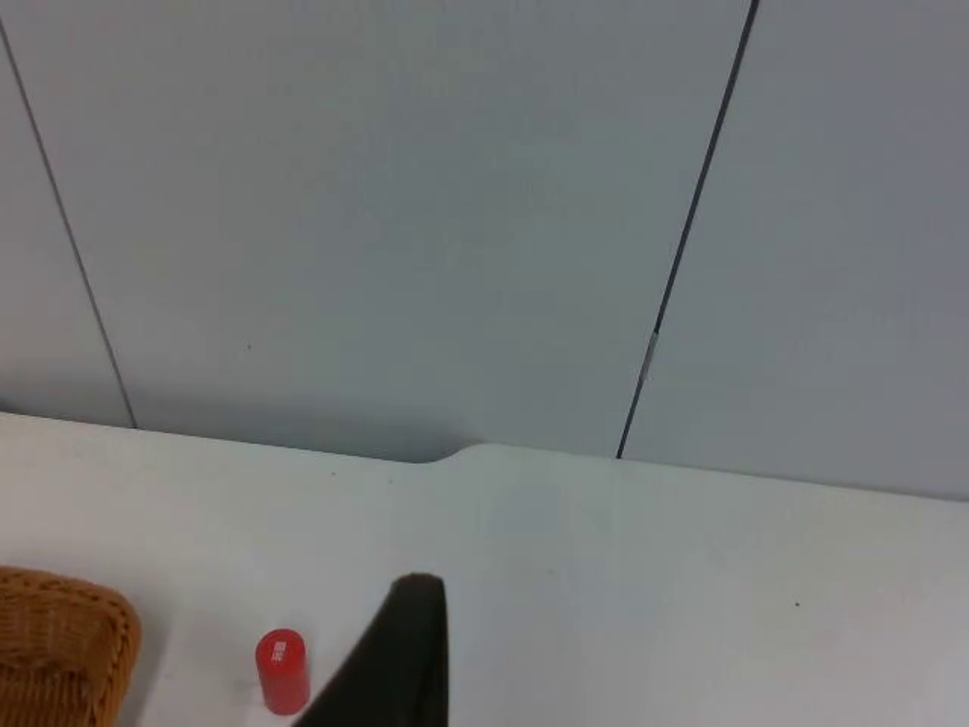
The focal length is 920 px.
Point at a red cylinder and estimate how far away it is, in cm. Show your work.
Location: (283, 670)
Edge pixels: (259, 676), (308, 668)
Apparent size = √((308 - 259)² + (676 - 668)²) = 50 px
Real size ≈ 2.9 cm
Distance = focal length · real size / apparent size = 920 · 2.9 / 50 = 53.4 cm
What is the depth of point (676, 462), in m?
0.746
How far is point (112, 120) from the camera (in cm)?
55.5
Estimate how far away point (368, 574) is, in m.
0.663
